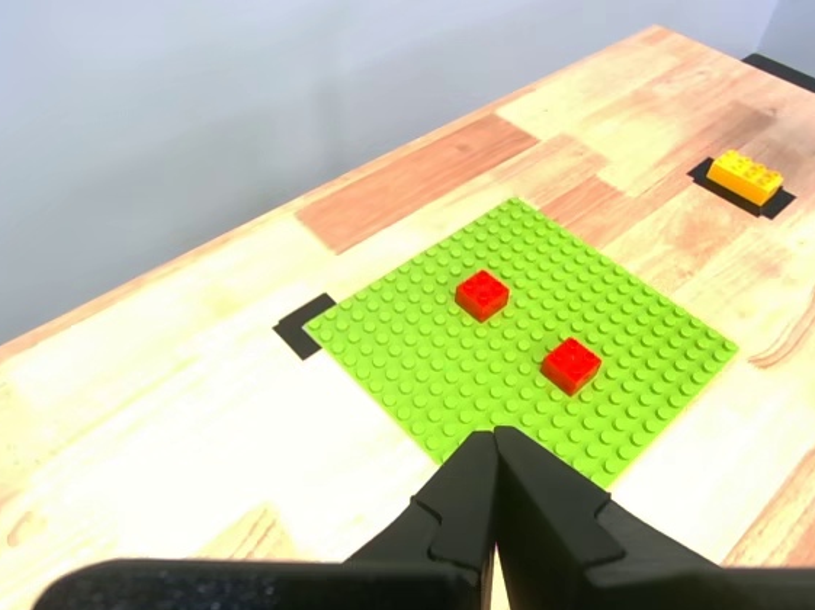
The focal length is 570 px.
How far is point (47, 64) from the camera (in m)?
0.79
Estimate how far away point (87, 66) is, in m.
0.83
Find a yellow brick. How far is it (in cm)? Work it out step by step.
Pixel: (741, 175)
Edge pixels: (713, 161), (774, 192)
Span in the image = sqrt((774 - 713)^2 + (192 - 161)^2) = 68 px
Actual span: about 6.7 cm
Depth = focal length * actual span / span in the image = 570 * 6.7 / 68 = 56.2 cm
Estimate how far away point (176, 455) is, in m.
0.40
